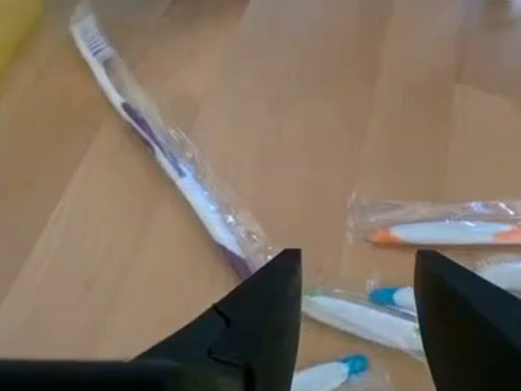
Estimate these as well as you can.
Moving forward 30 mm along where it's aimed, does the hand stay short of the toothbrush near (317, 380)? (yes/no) yes
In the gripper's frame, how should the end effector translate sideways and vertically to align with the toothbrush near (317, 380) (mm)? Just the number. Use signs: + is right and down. -9, 86
